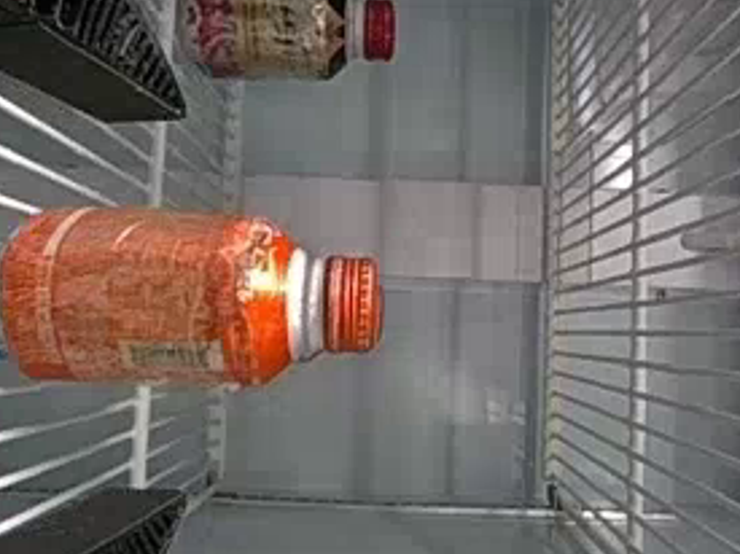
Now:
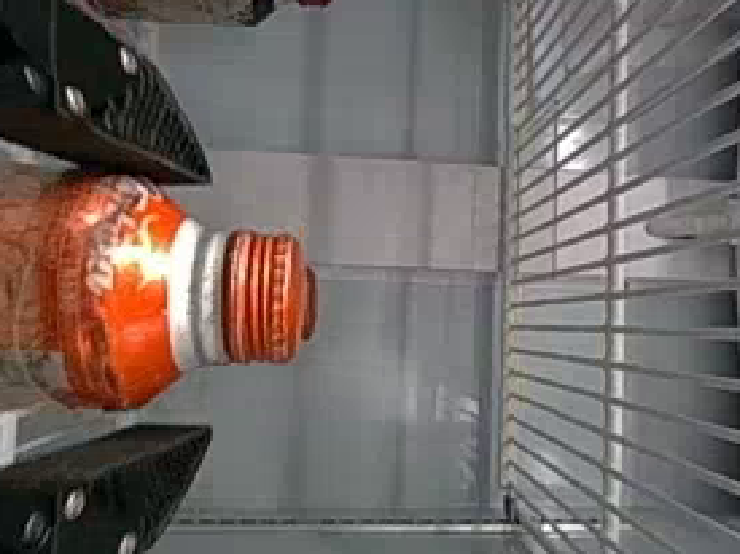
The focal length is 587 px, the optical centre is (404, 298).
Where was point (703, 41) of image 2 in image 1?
[737, 67]
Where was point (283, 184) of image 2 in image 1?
[351, 207]
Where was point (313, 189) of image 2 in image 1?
[376, 211]
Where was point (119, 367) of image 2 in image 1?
[255, 354]
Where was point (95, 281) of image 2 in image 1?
[242, 293]
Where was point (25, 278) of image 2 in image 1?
[197, 292]
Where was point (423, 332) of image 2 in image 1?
[475, 336]
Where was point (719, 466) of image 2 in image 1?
out of view
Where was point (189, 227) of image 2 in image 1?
[299, 254]
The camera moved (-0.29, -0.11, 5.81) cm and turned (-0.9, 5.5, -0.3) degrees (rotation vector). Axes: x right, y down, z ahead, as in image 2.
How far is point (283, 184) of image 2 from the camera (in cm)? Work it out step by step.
Same point in image 1: (351, 207)
Lens distortion: small
Corrected for the turn = (351, 207) rotated by (0.9, -5.5, 0.3) degrees = (294, 196)
Shift in y = 196 - 184 = 12 px
Pixels from centre = 196 - 298 = -102 px
Depth = (focal length * move down - pixels from centre * move ahead) / shift = (587 * (-0.11) - (-102) * 5.81) / 12 = (-64.57 - (-592.62)) / 12 = 528.05 / 12 = 44.0 cm
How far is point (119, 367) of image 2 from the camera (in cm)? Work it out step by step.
Same point in image 1: (255, 354)
Lens distortion: small
Corrected for the turn = (255, 354) rotated by (0.9, -5.5, 0.3) degrees = (193, 345)
Shift in x = 193 - 119 = 74 px
Pixels from centre = 193 - 404 = -211 px
Depth = (focal length * move right - pixels from centre * move ahead) / shift = (587 * (-0.29) - (-211) * 5.81) / 74 = (-170.23 - (-1225.91)) / 74 = 1055.68 / 74 = 14.3 cm
